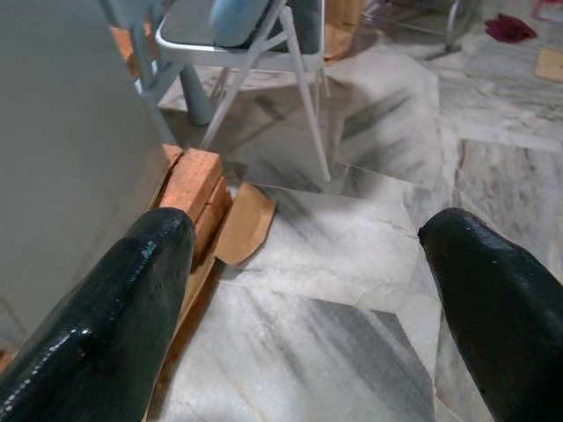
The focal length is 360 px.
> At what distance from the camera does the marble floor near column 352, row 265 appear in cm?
89.9 cm
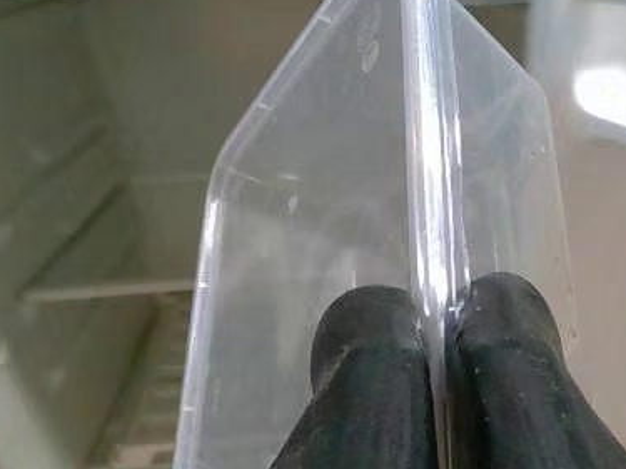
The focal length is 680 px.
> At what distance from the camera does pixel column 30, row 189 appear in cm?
53.4 cm
